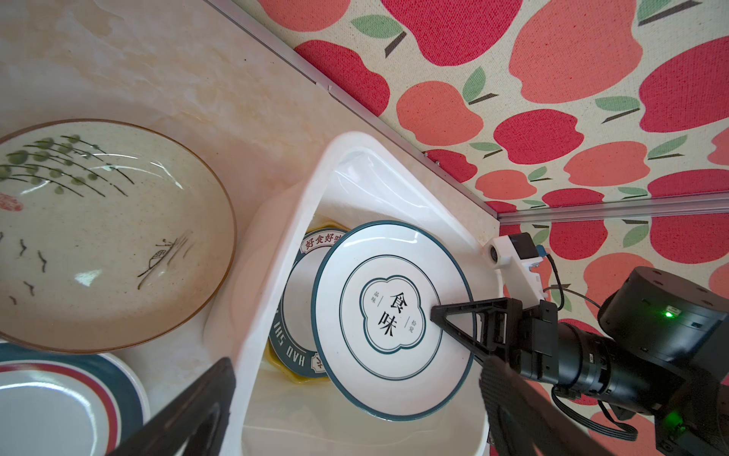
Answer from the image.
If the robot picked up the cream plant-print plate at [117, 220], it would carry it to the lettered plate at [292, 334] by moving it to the right in the frame.
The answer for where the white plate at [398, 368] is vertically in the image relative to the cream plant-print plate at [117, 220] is down.
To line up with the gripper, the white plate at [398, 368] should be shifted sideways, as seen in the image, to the left.
